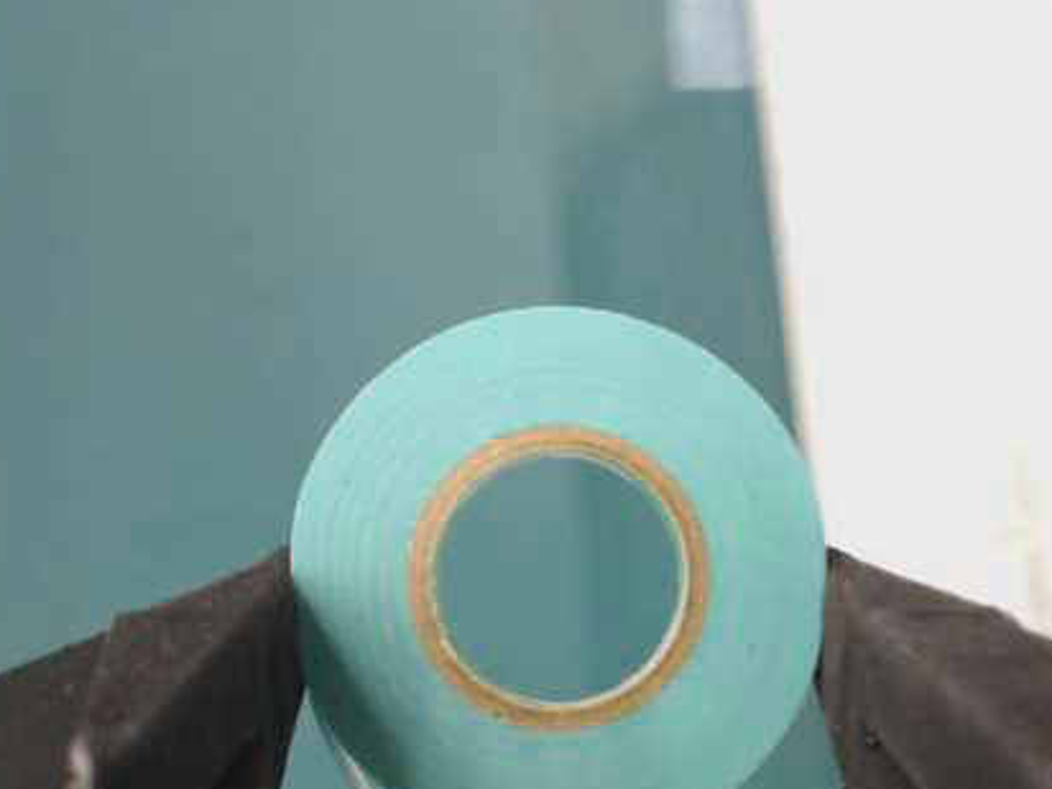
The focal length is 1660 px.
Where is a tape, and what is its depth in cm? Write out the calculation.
Pixel: (608, 769)
Opposite edges: (294, 579), (823, 579)
Apparent size = 823 − 294 = 529 px
True size ≈ 4.7 cm
Distance from the camera = focal length × true size / apparent size = 1660 × 4.7 / 529 = 14.7 cm
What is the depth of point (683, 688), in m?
0.151
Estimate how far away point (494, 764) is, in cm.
15.1
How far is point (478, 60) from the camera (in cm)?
37.9
